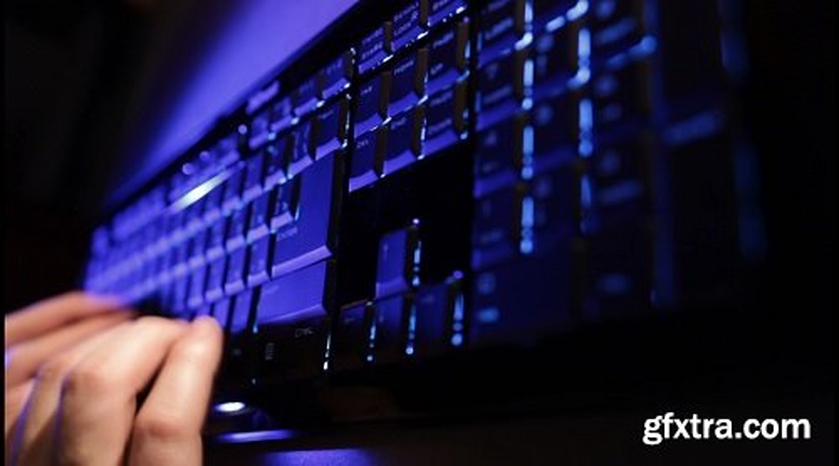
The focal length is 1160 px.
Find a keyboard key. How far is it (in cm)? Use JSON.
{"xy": [311, 218], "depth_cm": 32.4}
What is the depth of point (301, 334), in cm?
31.5
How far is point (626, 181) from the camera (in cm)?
24.1
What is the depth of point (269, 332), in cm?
32.7
